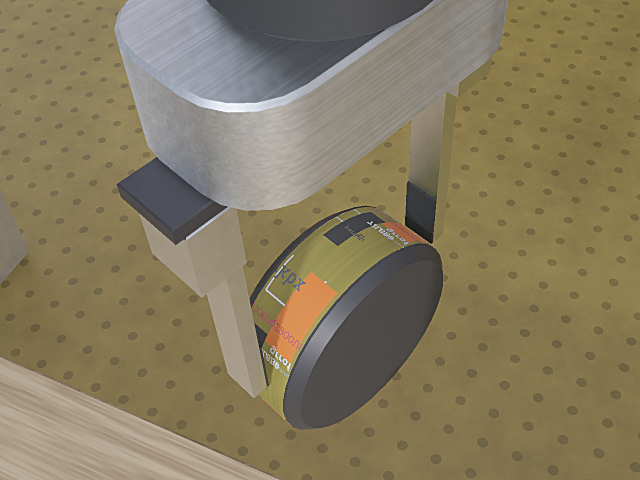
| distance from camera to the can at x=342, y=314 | 288 millimeters |
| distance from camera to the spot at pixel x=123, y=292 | 1454 millimeters |
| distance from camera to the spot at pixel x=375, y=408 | 1295 millimeters |
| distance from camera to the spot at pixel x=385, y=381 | 352 millimeters |
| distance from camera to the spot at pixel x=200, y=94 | 182 millimeters |
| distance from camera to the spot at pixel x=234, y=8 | 188 millimeters |
